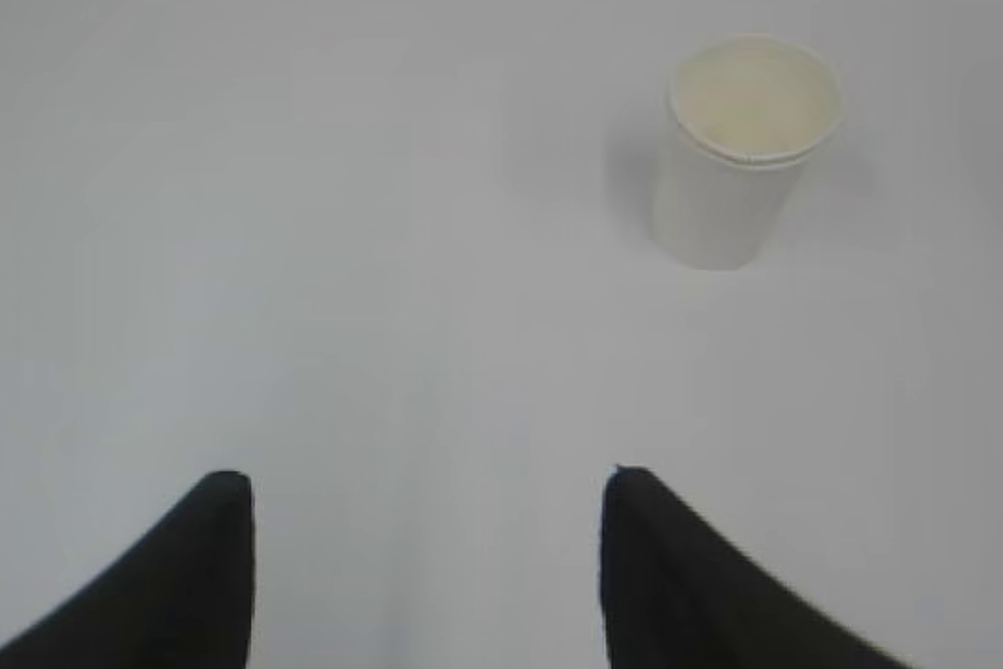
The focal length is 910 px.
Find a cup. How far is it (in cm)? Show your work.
Pixel: (754, 102)
Opposite edges: (664, 246), (789, 44)
Size in pixels = sqrt((789 - 664)**2 + (246 - 44)**2) = 238 px
Physical size ~ 10.2 cm
Distance = focal length * physical size / size in pixels = 910 * 10.2 / 238 = 39.0 cm
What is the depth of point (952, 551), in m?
0.350
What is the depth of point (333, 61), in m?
0.526
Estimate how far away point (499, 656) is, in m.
0.334
